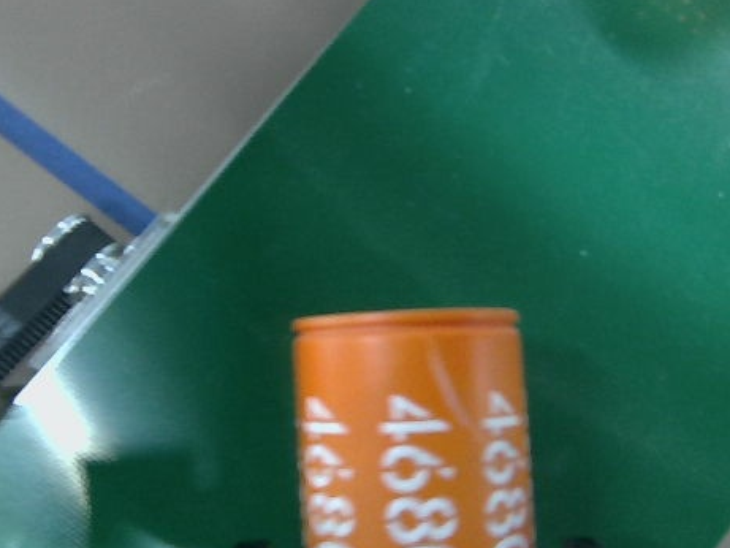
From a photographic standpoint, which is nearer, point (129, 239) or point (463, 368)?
point (463, 368)

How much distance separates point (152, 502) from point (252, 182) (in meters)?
0.075

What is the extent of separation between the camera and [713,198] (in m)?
0.183

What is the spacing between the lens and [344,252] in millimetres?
169

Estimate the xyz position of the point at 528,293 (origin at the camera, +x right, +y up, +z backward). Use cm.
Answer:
(3.9, -0.5, -17.5)

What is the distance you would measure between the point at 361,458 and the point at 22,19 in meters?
0.194

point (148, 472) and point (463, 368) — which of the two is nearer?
point (463, 368)

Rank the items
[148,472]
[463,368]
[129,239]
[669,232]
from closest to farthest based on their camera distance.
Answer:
[463,368], [148,472], [669,232], [129,239]

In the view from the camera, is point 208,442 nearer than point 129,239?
Yes

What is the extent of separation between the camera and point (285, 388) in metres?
0.166

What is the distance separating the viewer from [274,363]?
0.166 metres

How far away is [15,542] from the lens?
154mm

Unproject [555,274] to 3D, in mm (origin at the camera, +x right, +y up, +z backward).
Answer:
(45, 0, -176)

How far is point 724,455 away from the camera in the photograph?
0.175 m

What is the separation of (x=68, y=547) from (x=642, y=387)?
136 mm

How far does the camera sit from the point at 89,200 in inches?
9.32

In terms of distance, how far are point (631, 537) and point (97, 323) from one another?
0.132 meters

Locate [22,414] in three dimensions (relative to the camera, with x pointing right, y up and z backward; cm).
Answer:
(-7.5, -3.1, -15.8)

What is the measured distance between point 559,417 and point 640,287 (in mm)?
37

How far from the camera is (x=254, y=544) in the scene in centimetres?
14.2

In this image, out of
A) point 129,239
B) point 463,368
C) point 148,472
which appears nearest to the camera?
point 463,368

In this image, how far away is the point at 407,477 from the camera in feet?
0.408

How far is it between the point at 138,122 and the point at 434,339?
0.155m
